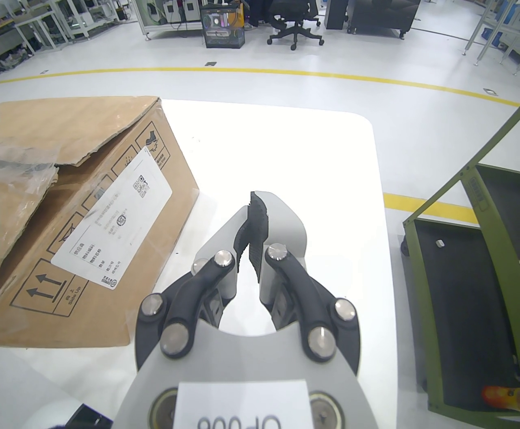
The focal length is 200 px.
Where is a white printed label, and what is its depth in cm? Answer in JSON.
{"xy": [112, 228], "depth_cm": 17.6}
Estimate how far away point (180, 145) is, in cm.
41.8
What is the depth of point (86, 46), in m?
2.815
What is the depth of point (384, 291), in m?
0.235
